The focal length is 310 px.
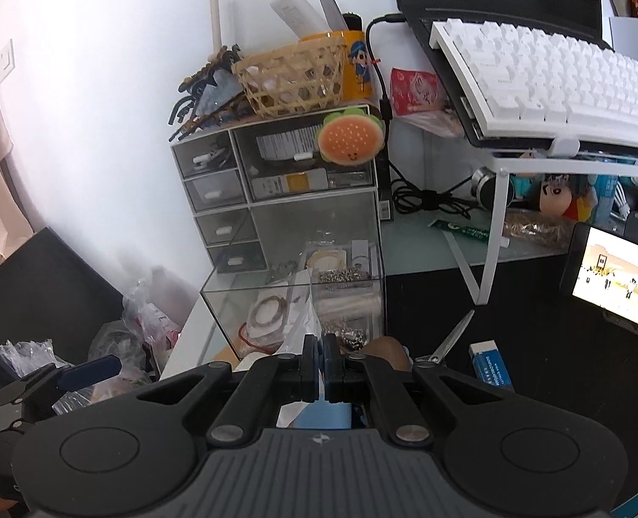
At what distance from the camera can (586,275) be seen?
226 millimetres

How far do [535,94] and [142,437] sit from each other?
27.7cm

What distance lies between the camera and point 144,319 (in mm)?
518

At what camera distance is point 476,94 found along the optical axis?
0.594 ft

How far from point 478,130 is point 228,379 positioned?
0.223m

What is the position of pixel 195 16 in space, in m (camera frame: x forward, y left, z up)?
(0.331, 0.180, 0.356)

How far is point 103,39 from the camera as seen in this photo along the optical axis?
0.336m

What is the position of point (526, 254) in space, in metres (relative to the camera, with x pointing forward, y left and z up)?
(0.322, -0.252, 0.006)

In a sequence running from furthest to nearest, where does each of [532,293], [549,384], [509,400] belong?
[532,293], [549,384], [509,400]

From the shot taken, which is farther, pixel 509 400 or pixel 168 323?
pixel 168 323

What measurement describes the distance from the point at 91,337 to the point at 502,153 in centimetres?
75.7

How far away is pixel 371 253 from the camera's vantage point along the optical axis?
1.147 ft

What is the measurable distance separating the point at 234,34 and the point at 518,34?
1.195 ft

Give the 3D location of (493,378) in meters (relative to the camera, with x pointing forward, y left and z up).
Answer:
(0.198, -0.131, -0.089)

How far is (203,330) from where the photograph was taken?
0.321m

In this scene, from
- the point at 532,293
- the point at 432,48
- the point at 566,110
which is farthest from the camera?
the point at 532,293

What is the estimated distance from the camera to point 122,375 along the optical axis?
0.504 meters

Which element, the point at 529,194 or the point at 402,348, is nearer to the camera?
the point at 402,348

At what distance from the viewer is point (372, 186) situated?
0.327 m

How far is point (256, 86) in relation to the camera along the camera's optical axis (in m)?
0.257

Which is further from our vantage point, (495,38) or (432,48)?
(432,48)

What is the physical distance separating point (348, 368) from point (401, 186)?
40.3cm

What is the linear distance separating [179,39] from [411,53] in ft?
1.116
